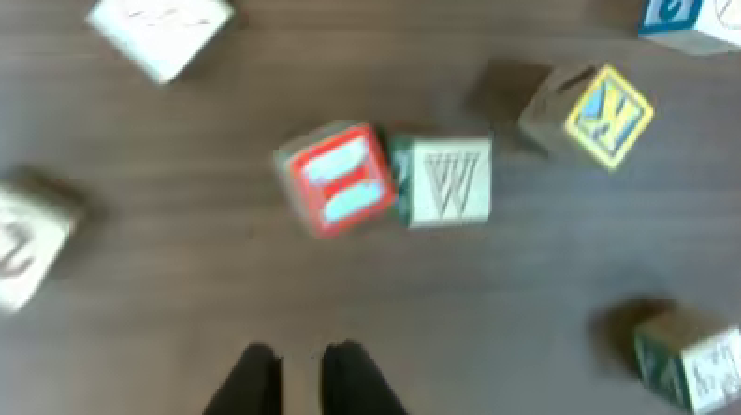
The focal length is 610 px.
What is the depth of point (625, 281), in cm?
27.8
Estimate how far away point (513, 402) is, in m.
0.272
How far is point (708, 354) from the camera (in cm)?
25.6
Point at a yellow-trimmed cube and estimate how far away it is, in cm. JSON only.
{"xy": [590, 113], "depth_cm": 22.8}
